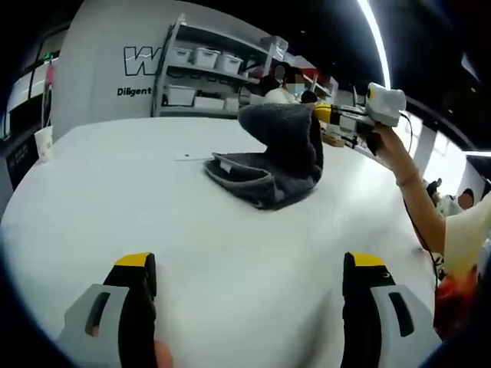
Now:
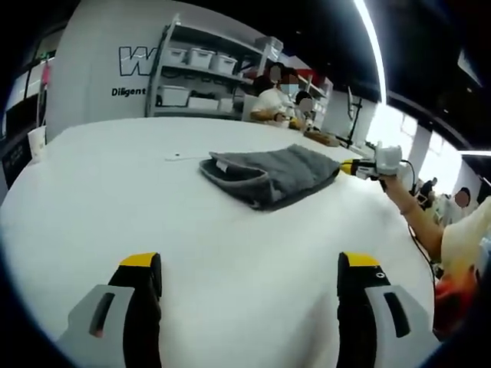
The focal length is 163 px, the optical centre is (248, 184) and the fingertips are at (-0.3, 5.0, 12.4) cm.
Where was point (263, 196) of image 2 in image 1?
[267, 196]
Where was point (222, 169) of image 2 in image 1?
[225, 170]
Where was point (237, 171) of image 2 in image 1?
[241, 172]
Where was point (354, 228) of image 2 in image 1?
[357, 228]
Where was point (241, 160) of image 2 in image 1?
[244, 161]
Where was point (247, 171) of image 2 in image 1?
[250, 172]
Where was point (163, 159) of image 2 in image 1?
[168, 159]
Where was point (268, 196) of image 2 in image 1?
[272, 196]
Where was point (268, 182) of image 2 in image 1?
[271, 182]
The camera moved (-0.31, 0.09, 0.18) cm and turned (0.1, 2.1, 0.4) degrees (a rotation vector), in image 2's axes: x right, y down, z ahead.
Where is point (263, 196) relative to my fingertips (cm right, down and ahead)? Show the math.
In image 1: (267, 196)
Lens distortion: small
Corrected for the turn = (267, 196) rotated by (-0.1, -2.1, -0.4) degrees = (261, 196)
Parallax in x = 261 - 263 = -2 px, too small to triangulate
Depth by eye ≈ 21.7 cm
Right of the camera = (x - centre x) · depth / focal length = (263 - 248) · 21.7 / 163 = 2.0 cm
Down from the camera = (y - centre y) · depth / focal length = (196 - 184) · 21.7 / 163 = 1.6 cm
Offset = (right, down, depth) - fingertips = (2.0, 1.6, 21.7) - (-0.3, 5.0, 12.4) = (2.3, -3.4, 9.3) cm
Would the fingertips close on that exact spot? no
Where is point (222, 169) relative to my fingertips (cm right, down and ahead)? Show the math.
In image 1: (225, 170)
Lens distortion: small
Corrected for the turn = (225, 170) rotated by (-0.1, -2.1, -0.4) degrees = (219, 170)
Parallax in x = 219 - 222 = -3 px, too small to triangulate
Depth by eye ≈ 27.4 cm
Right of the camera ≈ -4.6 cm
Down from the camera ≈ -2.4 cm
Offset = (right, down, depth) - fingertips = (-4.6, -2.4, 27.4) - (-0.3, 5.0, 12.4) = (-4.3, -7.4, 15.0) cm
Would the fingertips close on that exact spot? no
